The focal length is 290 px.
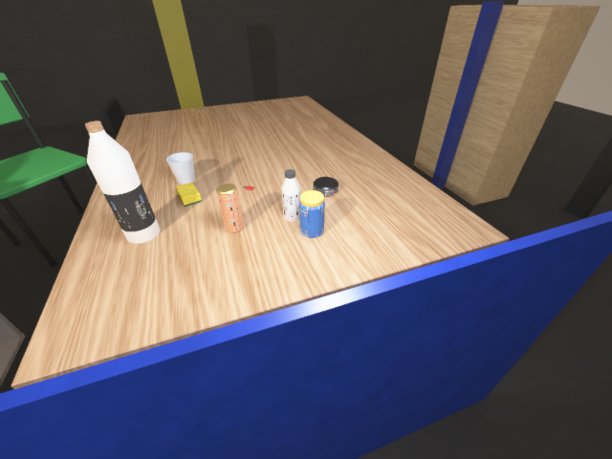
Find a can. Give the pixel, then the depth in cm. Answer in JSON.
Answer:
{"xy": [229, 207], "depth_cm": 77.2}

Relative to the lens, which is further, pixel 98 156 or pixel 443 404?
pixel 443 404

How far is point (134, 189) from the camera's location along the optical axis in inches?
28.46

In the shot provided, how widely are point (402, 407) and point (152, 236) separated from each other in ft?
2.637

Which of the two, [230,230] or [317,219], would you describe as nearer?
[317,219]

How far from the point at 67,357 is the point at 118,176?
38.8 centimetres

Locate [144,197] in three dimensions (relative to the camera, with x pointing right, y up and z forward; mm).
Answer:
(-421, 84, 762)

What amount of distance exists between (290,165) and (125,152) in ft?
1.956

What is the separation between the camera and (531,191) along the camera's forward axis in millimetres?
2127

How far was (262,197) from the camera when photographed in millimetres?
975

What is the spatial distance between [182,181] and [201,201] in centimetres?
15.8

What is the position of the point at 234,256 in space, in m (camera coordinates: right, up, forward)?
(-0.184, -0.070, 0.752)

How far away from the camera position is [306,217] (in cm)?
76.0

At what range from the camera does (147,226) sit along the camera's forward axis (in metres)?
0.787

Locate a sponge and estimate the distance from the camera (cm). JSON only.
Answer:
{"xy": [188, 194], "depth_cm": 93.3}

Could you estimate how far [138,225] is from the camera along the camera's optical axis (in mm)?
767

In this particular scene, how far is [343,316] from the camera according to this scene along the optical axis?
1.289ft

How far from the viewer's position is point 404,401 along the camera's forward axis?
0.716 m

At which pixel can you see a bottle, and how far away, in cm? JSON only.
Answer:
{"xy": [291, 196], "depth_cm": 81.5}

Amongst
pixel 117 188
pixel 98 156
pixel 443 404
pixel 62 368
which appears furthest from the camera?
pixel 443 404
